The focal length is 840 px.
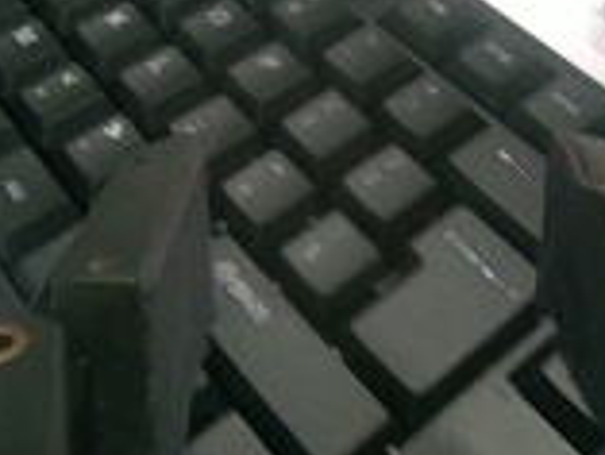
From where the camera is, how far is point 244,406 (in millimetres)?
142

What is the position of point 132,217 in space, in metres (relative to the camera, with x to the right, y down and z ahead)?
(-0.017, -0.001, 0.084)

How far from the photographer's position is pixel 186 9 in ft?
0.631

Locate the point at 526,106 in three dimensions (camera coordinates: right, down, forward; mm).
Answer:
(46, -25, 170)

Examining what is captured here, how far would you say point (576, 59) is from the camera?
210 millimetres

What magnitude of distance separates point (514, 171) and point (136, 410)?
0.346 ft

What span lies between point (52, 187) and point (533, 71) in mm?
103

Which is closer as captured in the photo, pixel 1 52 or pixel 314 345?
pixel 314 345

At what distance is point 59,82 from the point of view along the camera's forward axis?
0.177 m

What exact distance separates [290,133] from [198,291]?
0.257ft

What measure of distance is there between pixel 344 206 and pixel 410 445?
46 millimetres

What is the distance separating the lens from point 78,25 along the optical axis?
0.632 feet

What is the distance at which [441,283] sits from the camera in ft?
0.488

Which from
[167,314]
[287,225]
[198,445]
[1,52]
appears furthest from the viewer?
[1,52]

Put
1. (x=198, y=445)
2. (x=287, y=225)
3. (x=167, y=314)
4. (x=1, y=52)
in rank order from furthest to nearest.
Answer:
(x=1, y=52) → (x=287, y=225) → (x=198, y=445) → (x=167, y=314)

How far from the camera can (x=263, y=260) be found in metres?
0.157

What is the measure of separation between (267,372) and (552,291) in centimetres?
5.6

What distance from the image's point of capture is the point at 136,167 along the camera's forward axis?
9.5 cm

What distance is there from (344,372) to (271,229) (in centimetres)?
3.1

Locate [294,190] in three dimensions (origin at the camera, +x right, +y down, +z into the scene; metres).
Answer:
(-0.001, -0.007, 0.159)

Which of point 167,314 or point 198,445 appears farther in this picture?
point 198,445

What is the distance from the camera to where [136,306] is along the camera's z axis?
0.073m
